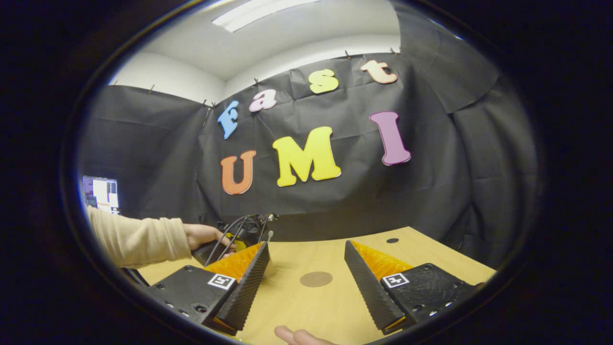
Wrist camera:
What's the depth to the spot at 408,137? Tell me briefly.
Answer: Its depth is about 0.592 m.
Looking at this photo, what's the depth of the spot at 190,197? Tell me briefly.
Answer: The depth is 0.971 m.
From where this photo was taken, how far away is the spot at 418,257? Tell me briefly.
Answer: Depth: 0.317 m.
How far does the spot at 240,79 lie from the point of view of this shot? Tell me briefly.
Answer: Somewhere near 1.702 m.
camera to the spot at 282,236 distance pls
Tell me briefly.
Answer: The spot at 282,236 sits about 0.748 m away.
